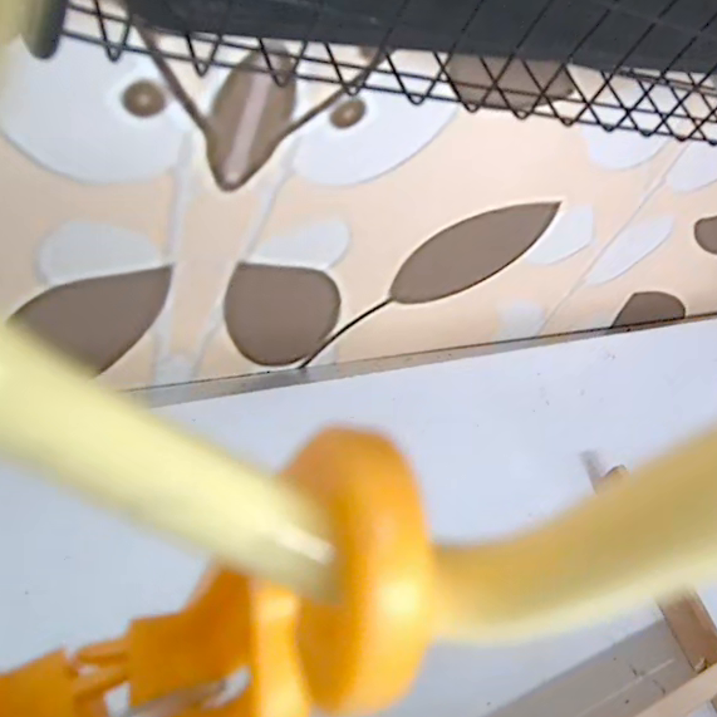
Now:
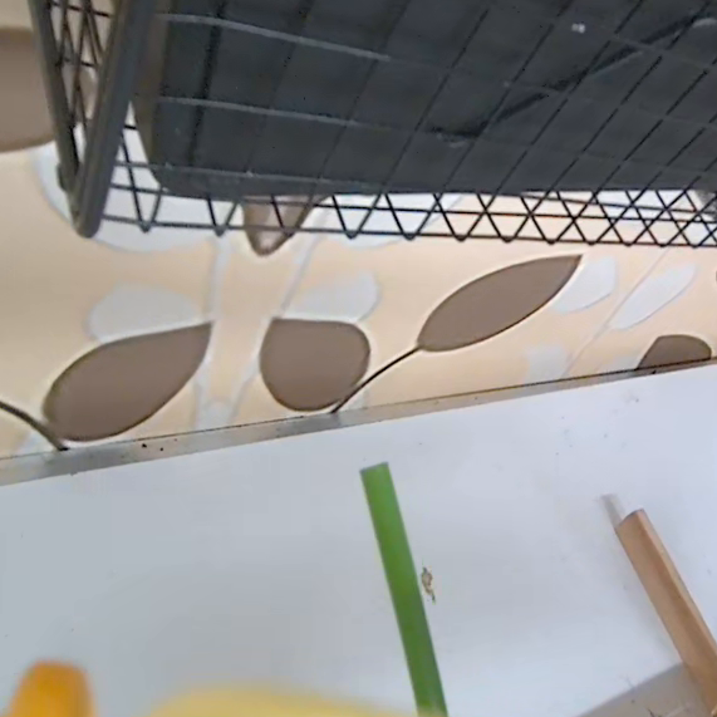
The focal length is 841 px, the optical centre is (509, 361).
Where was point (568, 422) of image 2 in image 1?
[544, 378]
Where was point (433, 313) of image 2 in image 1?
[407, 261]
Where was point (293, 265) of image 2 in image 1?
[259, 203]
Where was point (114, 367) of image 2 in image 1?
[67, 313]
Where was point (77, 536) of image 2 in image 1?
[29, 494]
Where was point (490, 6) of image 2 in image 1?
out of view
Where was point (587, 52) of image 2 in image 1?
out of view
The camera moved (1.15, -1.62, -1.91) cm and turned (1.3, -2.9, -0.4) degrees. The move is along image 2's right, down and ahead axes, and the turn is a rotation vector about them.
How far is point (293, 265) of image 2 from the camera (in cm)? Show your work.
Same point in image 1: (259, 203)
Lens distortion: small, but non-square pixels can throw off triangulation
Estimated depth ≈ 43.0 cm
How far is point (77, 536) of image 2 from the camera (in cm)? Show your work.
Same point in image 1: (29, 494)
Lens distortion: small, but non-square pixels can throw off triangulation
Estimated depth ≈ 42.7 cm
